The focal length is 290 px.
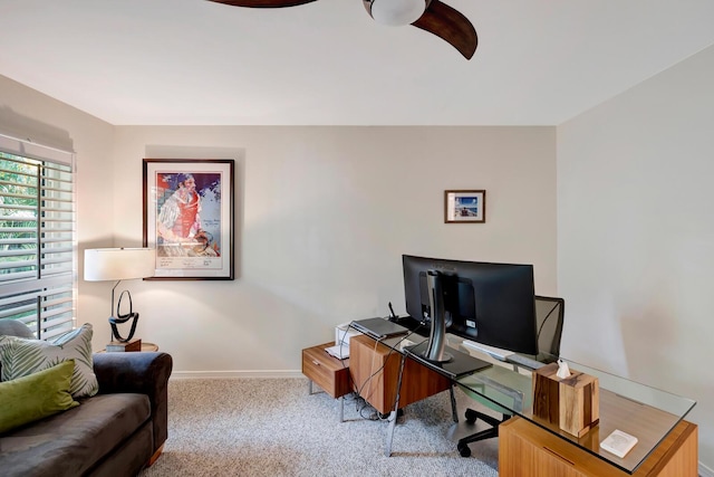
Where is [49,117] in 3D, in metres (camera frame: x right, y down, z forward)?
(-2.30, -0.90, 2.16)

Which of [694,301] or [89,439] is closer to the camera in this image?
[89,439]

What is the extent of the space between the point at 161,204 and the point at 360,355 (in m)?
2.24

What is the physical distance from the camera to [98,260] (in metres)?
2.12

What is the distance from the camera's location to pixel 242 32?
147 centimetres

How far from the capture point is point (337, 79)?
191 centimetres

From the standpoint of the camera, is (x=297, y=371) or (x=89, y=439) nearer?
(x=89, y=439)

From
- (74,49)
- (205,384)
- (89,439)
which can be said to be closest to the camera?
(89,439)

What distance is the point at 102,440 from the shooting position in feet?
4.36

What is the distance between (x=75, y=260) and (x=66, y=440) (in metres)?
1.69

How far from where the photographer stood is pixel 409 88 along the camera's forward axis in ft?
6.63

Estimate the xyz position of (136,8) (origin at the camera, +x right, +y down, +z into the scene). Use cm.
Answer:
(-100, -104, 131)

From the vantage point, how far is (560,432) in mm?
1022

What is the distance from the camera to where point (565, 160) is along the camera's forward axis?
2.60 m

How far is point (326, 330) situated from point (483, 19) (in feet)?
8.23

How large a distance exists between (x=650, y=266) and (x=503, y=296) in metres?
1.45

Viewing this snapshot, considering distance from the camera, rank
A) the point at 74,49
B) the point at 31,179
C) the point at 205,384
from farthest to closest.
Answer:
the point at 205,384
the point at 31,179
the point at 74,49

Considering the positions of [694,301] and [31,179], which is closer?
[694,301]

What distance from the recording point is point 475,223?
2.72 metres

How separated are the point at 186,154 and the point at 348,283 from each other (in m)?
1.93

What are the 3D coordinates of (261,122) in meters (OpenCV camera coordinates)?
(-0.87, -1.05, 2.62)

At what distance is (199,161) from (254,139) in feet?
1.80

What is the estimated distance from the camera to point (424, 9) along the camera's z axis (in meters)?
0.99
